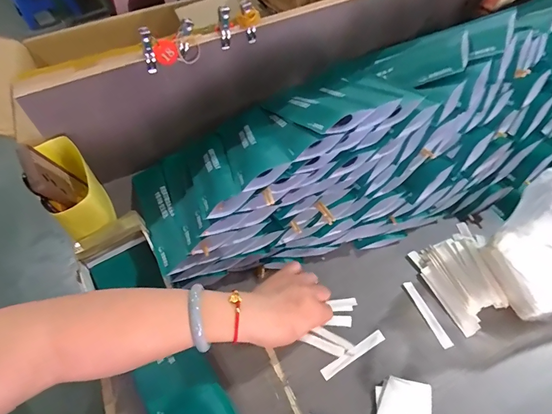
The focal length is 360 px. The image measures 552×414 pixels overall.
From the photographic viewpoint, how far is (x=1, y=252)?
145.5cm

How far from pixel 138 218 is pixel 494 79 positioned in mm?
499

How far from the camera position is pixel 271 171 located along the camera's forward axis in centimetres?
42.5

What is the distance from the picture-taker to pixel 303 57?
2.057 feet

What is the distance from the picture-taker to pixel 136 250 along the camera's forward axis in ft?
1.693

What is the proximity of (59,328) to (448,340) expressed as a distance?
17.21 inches

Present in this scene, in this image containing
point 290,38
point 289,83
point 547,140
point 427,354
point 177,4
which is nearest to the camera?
point 427,354

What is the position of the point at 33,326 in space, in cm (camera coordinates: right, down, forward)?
(-20.5, 10.1, 29.7)

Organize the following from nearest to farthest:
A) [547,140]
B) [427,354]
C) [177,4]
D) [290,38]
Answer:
1. [427,354]
2. [547,140]
3. [290,38]
4. [177,4]

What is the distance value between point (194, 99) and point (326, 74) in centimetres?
24.5

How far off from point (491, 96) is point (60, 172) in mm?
585

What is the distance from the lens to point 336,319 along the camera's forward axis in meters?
0.482

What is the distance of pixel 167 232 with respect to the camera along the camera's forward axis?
49.5cm

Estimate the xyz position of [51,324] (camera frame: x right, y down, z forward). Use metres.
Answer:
(-0.193, 0.101, 0.304)

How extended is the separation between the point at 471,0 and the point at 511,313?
1.896 ft

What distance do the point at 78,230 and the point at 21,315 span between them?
205 millimetres

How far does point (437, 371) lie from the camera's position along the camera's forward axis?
44.8 cm

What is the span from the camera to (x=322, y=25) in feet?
1.964

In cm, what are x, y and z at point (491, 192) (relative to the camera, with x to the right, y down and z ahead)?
(31.0, -2.0, 54.1)

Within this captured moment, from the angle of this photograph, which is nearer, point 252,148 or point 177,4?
point 252,148

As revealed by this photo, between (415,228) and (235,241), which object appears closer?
(235,241)

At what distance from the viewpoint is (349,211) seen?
1.634 feet

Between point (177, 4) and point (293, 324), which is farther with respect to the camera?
point (177, 4)
